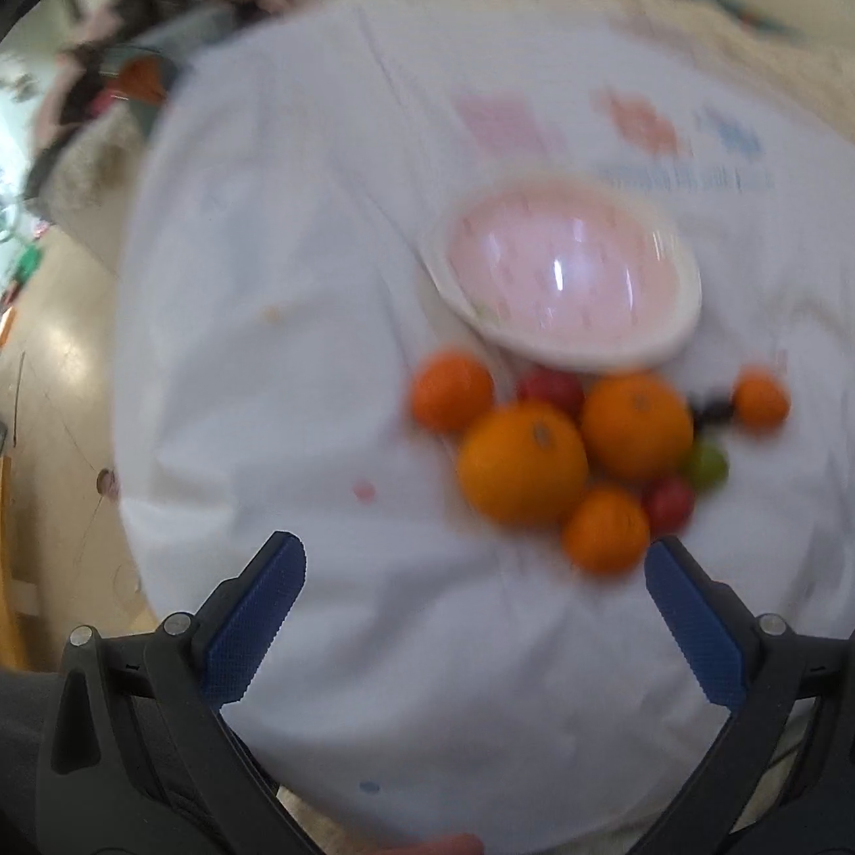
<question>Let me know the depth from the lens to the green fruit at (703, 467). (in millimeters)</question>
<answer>~200 mm</answer>
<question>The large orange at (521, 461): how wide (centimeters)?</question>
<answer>~6.3 cm</answer>
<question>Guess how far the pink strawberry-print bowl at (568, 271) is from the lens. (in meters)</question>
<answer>~0.291 m</answer>
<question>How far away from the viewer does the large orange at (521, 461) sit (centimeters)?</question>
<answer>~18.2 cm</answer>
